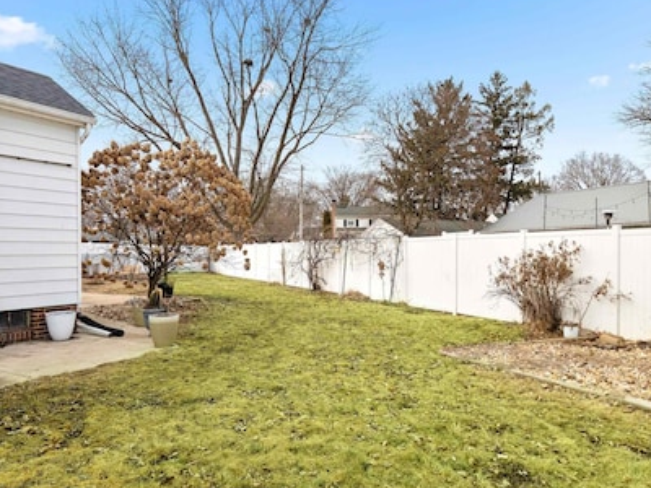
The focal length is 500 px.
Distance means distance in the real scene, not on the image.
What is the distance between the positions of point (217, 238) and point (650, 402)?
818 centimetres

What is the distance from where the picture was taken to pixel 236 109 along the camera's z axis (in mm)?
21450

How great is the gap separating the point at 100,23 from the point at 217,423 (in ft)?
65.5

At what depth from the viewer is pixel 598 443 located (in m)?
3.81

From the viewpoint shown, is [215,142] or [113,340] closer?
[113,340]

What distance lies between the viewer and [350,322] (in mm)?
9636

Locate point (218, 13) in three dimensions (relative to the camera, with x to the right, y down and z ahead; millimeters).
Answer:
(-4510, -9705, 20378)

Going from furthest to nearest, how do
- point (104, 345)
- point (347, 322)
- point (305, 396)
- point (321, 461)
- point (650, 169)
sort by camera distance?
point (650, 169), point (347, 322), point (104, 345), point (305, 396), point (321, 461)

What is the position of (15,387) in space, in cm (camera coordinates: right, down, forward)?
(-316, 146, 496)

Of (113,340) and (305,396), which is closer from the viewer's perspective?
(305,396)

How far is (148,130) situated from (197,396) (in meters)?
18.7

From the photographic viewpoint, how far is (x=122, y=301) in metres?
12.8

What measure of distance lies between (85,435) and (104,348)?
3483 mm

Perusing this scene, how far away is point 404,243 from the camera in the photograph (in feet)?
41.2

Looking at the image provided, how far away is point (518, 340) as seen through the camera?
7.93 metres

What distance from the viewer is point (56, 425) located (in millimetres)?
3967

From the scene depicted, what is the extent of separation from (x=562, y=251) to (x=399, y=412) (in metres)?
5.41

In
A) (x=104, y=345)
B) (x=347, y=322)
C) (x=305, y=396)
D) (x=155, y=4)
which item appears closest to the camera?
(x=305, y=396)

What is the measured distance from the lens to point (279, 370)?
19.3 ft

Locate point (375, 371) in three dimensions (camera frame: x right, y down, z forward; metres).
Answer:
(0.56, 1.48, 5.89)

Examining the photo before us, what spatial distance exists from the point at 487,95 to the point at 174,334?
107 feet

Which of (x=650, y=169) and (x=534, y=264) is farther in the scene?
(x=650, y=169)

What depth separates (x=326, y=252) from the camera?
1555cm
